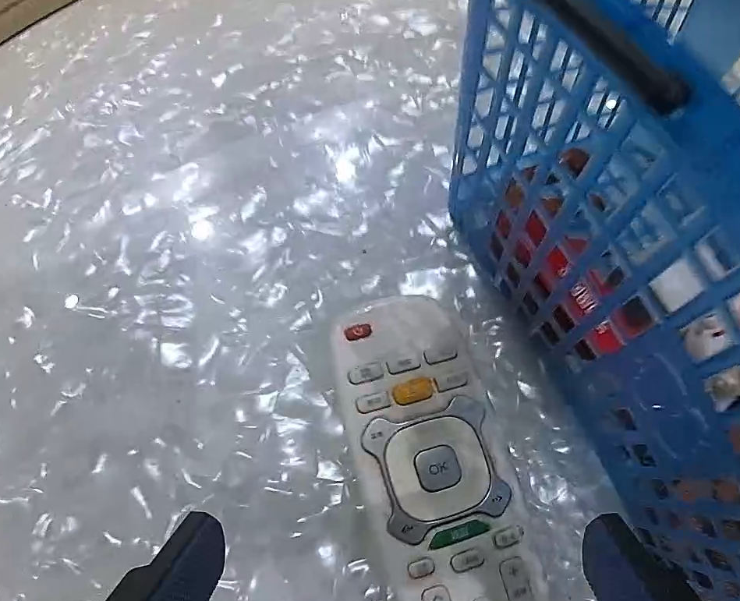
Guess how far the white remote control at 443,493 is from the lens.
I'd say 14 cm.
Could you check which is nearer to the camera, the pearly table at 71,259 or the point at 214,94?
I'd say the pearly table at 71,259.
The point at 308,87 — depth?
Close to 25 cm.
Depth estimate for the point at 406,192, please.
22 cm or so.
